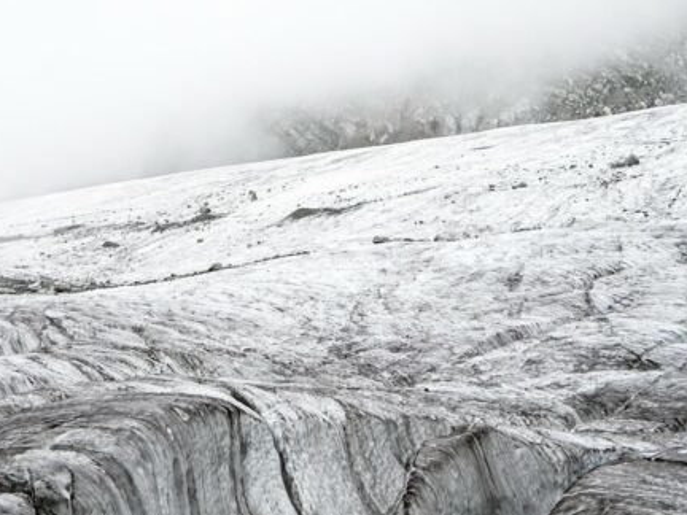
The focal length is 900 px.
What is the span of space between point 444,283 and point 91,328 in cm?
1002

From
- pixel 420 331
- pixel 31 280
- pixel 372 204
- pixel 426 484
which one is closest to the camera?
pixel 426 484

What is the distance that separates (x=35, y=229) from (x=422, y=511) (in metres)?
36.3

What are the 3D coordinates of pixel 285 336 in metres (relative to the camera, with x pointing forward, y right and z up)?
(23.99, -1.60, -2.05)

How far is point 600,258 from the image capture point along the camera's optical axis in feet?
88.2

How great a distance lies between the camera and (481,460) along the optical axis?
50.5 ft

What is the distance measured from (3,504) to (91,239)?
3132cm

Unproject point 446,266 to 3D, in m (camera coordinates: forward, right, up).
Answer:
(27.55, 2.94, -0.21)

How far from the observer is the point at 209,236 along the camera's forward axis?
128 feet

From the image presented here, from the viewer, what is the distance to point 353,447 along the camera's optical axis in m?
16.5

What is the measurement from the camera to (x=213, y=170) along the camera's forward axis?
63890mm

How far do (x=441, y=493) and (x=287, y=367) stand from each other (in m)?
7.70

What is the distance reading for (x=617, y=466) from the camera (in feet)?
48.5

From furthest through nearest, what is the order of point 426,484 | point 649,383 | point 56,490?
point 649,383 → point 426,484 → point 56,490

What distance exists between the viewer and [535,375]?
2074cm

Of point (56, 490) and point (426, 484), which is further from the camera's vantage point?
point (426, 484)

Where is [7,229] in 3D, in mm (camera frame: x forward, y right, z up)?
(47334, -18413, 1457)

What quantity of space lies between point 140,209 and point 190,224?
818cm

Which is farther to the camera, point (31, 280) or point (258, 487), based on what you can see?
point (31, 280)

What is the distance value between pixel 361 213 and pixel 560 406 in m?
20.9

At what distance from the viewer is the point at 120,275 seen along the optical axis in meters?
34.3

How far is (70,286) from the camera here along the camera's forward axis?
107 feet

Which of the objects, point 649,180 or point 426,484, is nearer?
point 426,484
